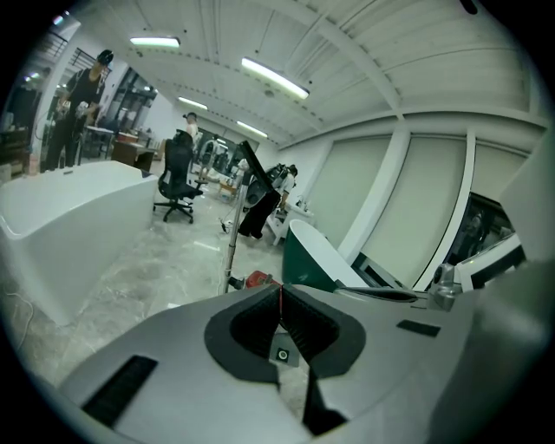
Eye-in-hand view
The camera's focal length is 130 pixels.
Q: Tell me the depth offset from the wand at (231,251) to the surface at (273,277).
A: Around 0.83 m
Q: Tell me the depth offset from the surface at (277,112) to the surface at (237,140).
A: Around 1.42 m
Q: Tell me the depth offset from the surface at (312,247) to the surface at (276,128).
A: Around 2.50 m
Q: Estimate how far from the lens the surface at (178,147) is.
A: Around 1.18 m
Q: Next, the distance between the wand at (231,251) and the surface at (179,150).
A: Around 1.42 m
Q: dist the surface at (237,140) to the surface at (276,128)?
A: Around 1.59 m
